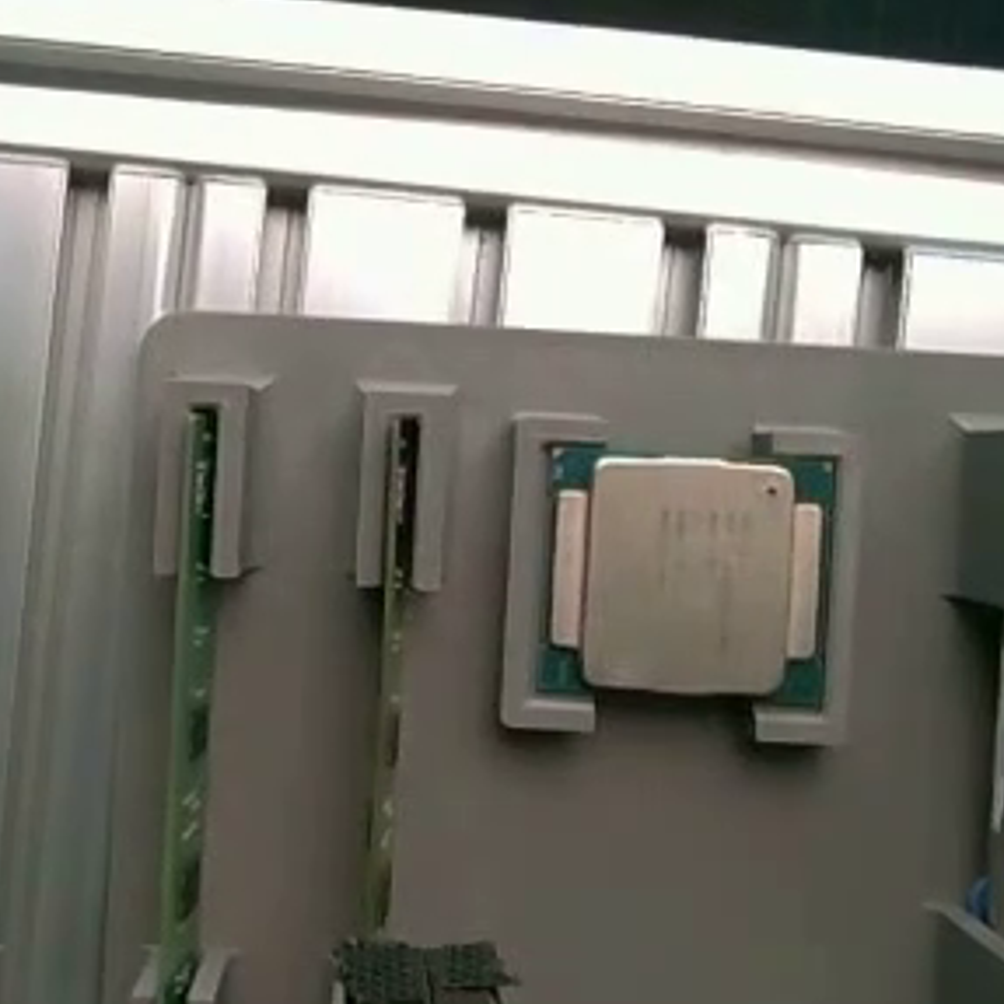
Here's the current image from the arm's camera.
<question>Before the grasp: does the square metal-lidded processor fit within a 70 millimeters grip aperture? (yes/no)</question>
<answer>Yes</answer>
